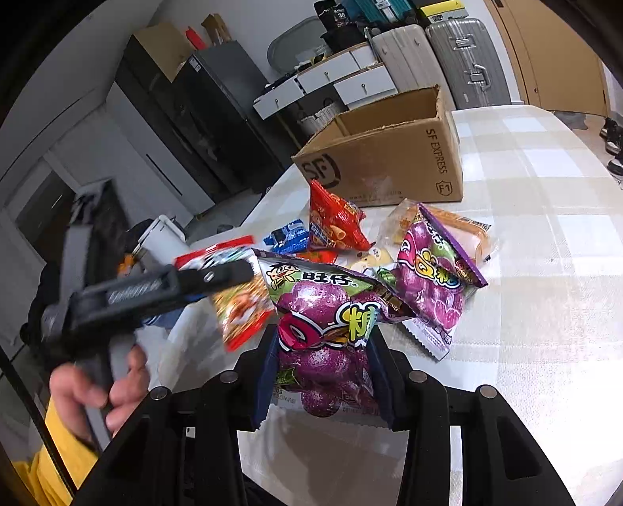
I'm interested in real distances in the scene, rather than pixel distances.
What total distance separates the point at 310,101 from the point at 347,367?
2067mm

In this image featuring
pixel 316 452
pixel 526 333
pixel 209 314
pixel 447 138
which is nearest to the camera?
pixel 526 333

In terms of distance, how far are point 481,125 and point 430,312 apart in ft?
1.445

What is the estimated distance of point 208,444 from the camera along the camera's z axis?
4.5 cm

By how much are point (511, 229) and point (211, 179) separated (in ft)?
10.174

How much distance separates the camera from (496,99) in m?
0.971

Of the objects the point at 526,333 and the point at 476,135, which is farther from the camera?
the point at 476,135

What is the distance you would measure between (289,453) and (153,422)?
158 mm

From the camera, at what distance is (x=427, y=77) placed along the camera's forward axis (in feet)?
3.679

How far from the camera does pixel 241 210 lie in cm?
246.5

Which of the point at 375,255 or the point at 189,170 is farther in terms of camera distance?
the point at 189,170

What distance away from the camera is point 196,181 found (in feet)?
9.543

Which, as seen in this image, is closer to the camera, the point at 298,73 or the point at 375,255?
the point at 375,255

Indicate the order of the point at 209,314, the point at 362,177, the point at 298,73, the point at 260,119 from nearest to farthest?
1. the point at 362,177
2. the point at 209,314
3. the point at 298,73
4. the point at 260,119

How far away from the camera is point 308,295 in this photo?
0.110 meters

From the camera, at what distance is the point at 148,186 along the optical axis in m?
2.968

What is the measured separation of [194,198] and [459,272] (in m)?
3.637

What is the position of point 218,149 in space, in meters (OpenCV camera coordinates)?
(-0.989, -1.112, 2.303)

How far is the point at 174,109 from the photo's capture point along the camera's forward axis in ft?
6.596

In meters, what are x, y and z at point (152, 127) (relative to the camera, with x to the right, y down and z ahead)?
(-2.056, -1.663, 2.334)

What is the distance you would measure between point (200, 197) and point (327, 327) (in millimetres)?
3515

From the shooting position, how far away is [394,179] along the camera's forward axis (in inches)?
10.89

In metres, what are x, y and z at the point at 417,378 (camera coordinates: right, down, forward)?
(0.036, 0.042, 0.069)
